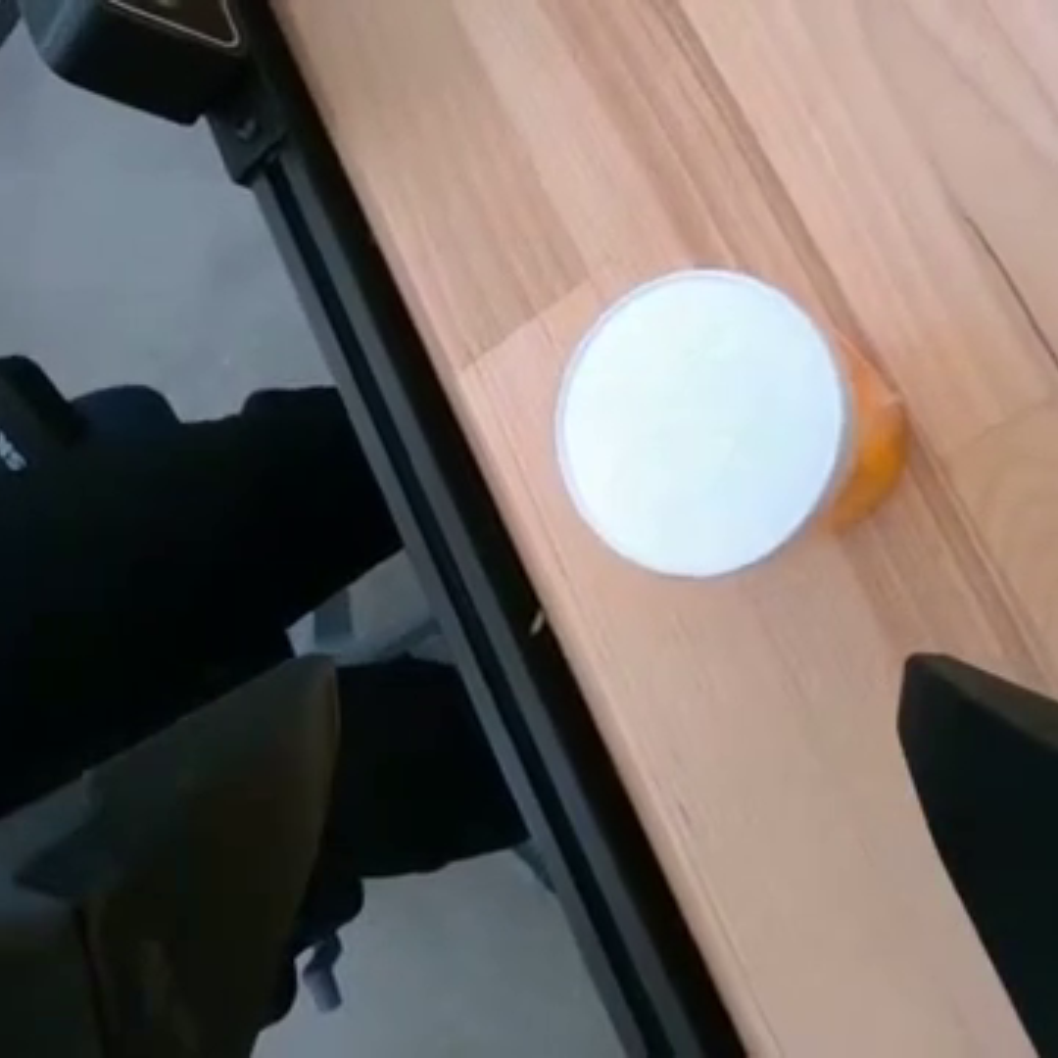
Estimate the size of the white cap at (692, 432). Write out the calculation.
Real size ≈ 4.4 cm
Endpoints: (595, 530), (807, 318)
Apparent size = √((807 − 595)² + (530 − 318)²) = 300 px
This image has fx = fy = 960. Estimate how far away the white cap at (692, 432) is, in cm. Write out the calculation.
Depth = focal length × real size / apparent size = 960 × 4.4 / 300 = 14.1 cm
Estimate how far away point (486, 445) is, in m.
0.24
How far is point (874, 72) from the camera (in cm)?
18.7
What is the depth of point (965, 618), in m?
0.18
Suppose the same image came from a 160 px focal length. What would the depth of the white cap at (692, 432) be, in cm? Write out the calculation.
Depth = focal length × real size / apparent size = 160 × 4.4 / 300 = 2.3 cm
